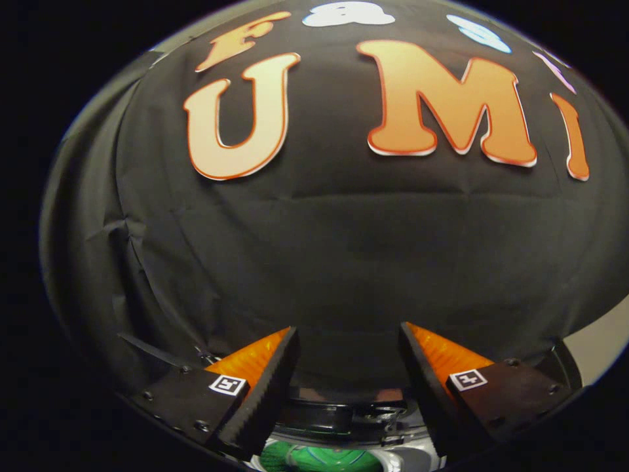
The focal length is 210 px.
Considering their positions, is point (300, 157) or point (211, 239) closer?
point (300, 157)

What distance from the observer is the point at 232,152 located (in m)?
0.41

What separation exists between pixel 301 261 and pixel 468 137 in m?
0.44

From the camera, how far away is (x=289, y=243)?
1.471 feet

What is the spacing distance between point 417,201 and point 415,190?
2.4 centimetres

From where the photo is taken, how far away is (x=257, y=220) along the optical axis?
451 millimetres

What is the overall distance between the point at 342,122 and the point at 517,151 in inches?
13.86

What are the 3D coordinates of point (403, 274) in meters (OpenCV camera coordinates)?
(0.179, 0.089, 0.403)

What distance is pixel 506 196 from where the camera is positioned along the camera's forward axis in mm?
285

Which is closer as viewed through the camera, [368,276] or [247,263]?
[368,276]

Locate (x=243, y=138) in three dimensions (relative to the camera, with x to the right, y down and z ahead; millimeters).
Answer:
(-158, -234, 395)

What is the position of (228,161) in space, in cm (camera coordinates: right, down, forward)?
(-19.3, -18.6, 42.2)

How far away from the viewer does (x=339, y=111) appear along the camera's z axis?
1.067 ft

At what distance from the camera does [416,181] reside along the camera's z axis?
1.100 feet

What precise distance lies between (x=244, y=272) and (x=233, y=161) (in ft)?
0.99

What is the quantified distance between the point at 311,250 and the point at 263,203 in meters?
0.15

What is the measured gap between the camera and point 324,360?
0.55 m

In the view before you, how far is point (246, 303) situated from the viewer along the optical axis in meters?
0.56

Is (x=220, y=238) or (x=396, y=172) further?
(x=220, y=238)

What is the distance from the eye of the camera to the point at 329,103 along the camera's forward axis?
12.75 inches

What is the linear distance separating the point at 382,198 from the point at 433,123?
189 mm
